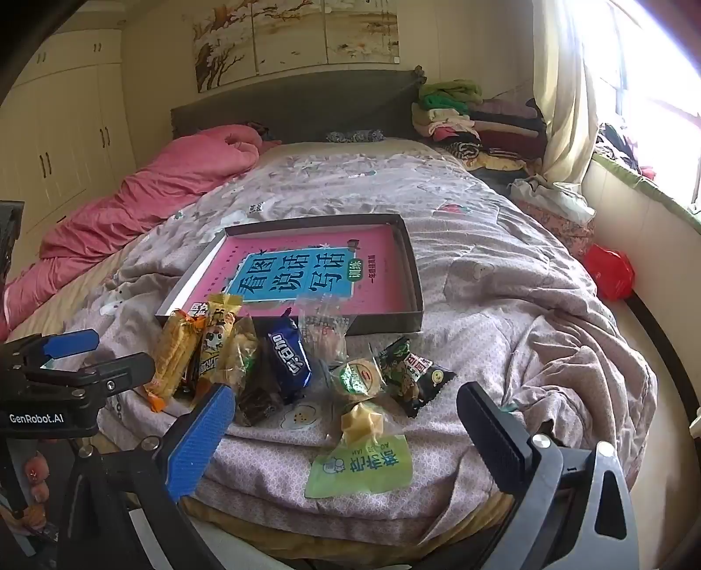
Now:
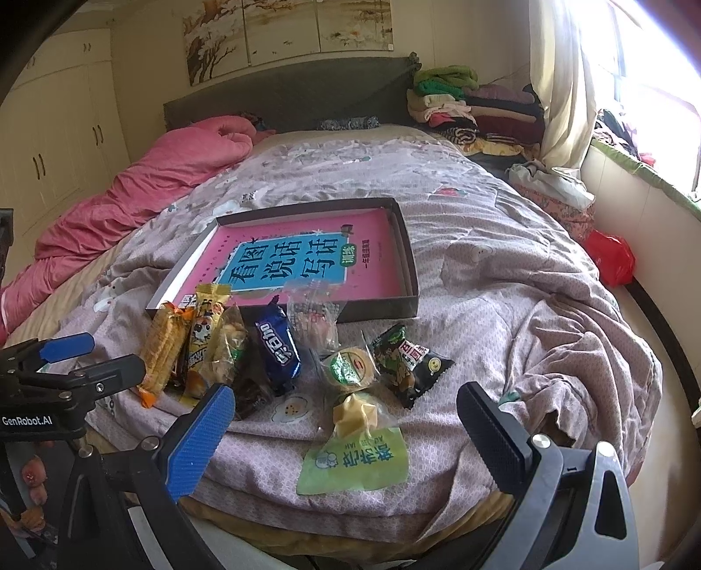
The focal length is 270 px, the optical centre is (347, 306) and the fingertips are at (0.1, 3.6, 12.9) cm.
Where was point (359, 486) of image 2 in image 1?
[366, 490]
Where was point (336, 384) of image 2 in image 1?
[344, 393]
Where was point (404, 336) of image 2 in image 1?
[409, 349]
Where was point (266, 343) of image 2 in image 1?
[278, 354]
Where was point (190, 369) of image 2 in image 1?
[201, 376]
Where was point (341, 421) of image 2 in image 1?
[348, 428]
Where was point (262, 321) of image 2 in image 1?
[274, 332]
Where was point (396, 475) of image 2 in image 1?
[401, 480]
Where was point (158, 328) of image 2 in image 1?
[170, 335]
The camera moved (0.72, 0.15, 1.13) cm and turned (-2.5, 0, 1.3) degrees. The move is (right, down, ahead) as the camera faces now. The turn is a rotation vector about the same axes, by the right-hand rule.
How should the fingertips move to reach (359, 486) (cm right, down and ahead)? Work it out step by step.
In image 1: (366, 490)
Lens distortion: too large to triangulate
Depth by eye ≈ 13.8 cm
Right of the camera ≈ 0.8 cm
Down from the camera ≈ 11.0 cm
From the fingertips = (right, down, depth) - fingertips = (0.8, 11.0, 13.8) - (0.1, 3.6, 12.9) = (0.7, 7.4, 0.9) cm
Between the fingers? no
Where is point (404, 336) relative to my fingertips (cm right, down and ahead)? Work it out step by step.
In image 1: (409, 349)
Lens distortion: small
Without the rotation = (409, 349) rotated by (2.5, 0, -1.3) degrees = (409, 336)
Shift in x = 409 - 404 = 5 px, too small to triangulate
Depth by eye ≈ 21.0 cm
Right of the camera = (x - centre x) × depth / focal length = (404 - 347) × 21.0 / 270 = 4.4 cm
Down from the camera = (y - centre y) × depth / focal length = (336 - 306) × 21.0 / 270 = 2.3 cm
From the fingertips = (right, down, depth) - fingertips = (4.4, 2.3, 21.0) - (0.1, 3.6, 12.9) = (4.3, -1.3, 8.1) cm
Between the fingers? no
